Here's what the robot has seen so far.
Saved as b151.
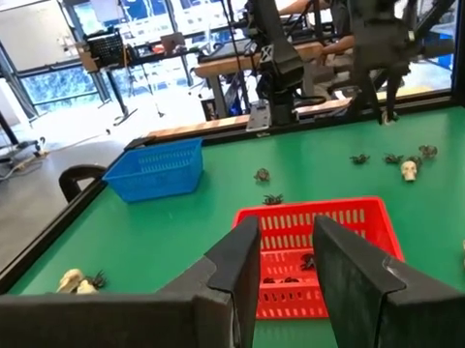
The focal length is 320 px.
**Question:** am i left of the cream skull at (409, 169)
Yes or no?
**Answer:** yes

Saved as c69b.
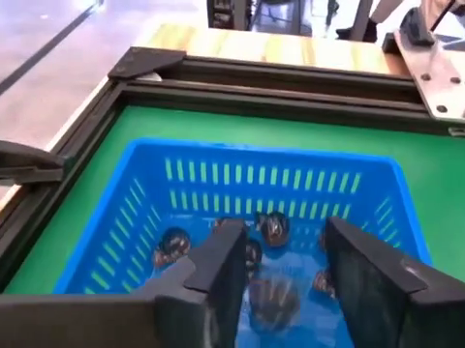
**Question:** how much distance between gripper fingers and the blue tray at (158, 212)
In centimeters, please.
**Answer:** Straight-line range from the fingertips to the blue tray at (158, 212): 12.1 centimetres.

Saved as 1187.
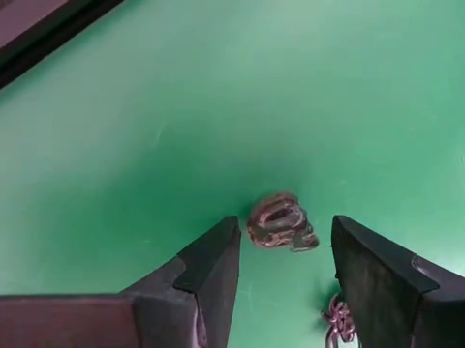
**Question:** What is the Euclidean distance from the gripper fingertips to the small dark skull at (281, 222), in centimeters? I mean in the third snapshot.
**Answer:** Measured at the fingertips, my distance to the small dark skull at (281, 222) is 0.7 centimetres.

